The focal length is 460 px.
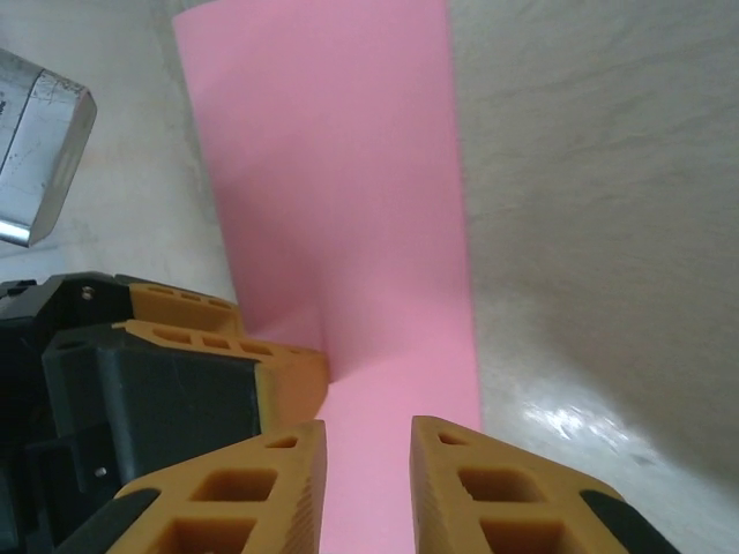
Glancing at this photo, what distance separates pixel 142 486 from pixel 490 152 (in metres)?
0.088

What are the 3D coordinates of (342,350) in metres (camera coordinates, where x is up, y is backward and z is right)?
(-0.026, -0.159, -0.008)

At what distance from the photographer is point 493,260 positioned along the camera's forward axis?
0.104 metres

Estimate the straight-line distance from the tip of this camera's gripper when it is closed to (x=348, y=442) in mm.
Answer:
83

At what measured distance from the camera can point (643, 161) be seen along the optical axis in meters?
0.077

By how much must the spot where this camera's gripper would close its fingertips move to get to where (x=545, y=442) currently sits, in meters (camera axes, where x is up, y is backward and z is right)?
(-0.005, -0.012, 0.041)

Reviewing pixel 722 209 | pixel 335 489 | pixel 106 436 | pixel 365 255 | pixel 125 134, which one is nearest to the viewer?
pixel 722 209

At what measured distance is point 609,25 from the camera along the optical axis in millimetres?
76

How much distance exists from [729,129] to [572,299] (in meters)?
0.039

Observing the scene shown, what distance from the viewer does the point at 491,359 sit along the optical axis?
11.1 cm

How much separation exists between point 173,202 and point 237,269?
6.8cm

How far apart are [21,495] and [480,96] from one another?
13.3 centimetres

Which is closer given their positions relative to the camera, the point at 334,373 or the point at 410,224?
the point at 410,224

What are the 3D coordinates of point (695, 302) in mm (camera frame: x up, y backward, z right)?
(-5, -76, 56)

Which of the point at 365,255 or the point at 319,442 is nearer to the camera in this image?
the point at 319,442

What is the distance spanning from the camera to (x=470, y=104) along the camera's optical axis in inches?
3.87

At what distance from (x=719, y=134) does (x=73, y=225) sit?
53.9 centimetres

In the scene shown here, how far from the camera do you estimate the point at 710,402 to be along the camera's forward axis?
78 millimetres

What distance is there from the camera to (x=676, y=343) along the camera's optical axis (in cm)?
8.0

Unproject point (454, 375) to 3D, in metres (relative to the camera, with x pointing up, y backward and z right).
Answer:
(-0.027, -0.122, 0.024)

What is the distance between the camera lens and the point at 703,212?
2.85 inches

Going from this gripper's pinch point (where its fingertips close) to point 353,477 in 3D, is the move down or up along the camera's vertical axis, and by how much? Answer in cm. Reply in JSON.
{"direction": "down", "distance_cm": 4.4}

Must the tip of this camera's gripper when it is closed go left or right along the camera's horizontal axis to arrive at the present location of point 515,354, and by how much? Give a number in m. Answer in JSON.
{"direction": "right", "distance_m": 0.034}

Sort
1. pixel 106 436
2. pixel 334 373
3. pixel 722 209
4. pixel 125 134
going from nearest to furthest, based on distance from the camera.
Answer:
pixel 722 209 → pixel 106 436 → pixel 334 373 → pixel 125 134

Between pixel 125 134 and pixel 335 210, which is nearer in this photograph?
pixel 335 210

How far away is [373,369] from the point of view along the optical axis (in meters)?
0.148

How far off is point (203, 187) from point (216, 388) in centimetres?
12.3
